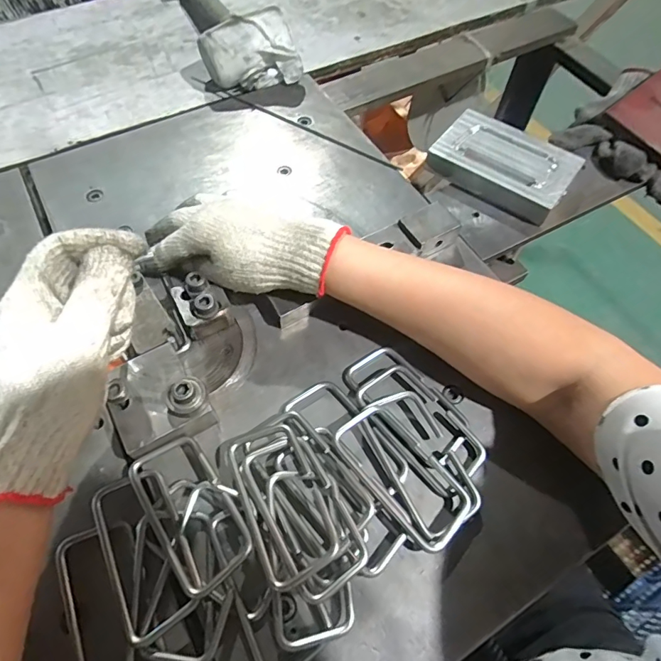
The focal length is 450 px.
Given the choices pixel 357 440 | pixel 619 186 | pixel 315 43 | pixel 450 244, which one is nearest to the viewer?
pixel 357 440

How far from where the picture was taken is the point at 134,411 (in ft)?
1.094

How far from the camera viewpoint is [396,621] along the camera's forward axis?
0.971 ft

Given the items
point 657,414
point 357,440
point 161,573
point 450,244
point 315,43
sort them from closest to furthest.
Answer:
point 657,414 → point 161,573 → point 357,440 → point 450,244 → point 315,43

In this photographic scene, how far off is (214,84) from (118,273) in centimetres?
43.2

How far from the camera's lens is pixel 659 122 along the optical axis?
57.4 cm

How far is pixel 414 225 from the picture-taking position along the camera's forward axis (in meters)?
0.432

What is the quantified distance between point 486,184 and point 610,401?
0.890 feet

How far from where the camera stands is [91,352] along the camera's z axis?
253mm

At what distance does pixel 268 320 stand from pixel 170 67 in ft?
1.400

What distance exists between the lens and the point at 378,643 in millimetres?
291

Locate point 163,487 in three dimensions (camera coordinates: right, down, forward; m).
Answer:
(-0.119, 0.112, 0.323)

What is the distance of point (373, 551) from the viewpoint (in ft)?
1.023

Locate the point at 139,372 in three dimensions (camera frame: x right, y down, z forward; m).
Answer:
(-0.146, 0.032, 0.347)

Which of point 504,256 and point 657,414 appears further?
point 504,256

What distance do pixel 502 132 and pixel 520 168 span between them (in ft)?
0.167

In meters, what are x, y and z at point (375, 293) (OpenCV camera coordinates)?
(0.035, -0.029, 0.354)

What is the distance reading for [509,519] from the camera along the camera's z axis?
32.8 cm

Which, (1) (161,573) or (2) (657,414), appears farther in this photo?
(1) (161,573)

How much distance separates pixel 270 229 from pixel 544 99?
0.783 m

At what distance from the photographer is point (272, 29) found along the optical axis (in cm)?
54.8

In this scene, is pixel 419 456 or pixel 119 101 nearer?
pixel 419 456
